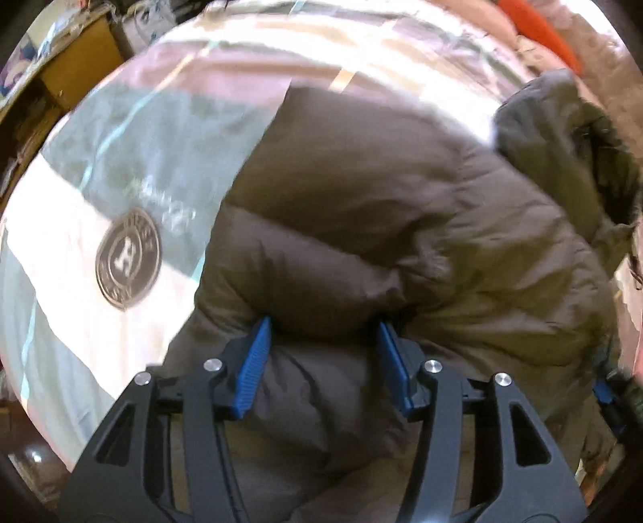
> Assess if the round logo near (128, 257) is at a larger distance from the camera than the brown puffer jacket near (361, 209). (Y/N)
Y
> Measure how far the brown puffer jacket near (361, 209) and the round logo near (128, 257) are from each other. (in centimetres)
17.3 cm
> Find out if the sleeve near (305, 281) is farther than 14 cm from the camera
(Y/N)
N
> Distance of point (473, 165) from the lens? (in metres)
0.107 m
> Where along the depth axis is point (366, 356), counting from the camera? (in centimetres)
10.9 cm
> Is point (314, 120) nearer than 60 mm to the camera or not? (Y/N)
N
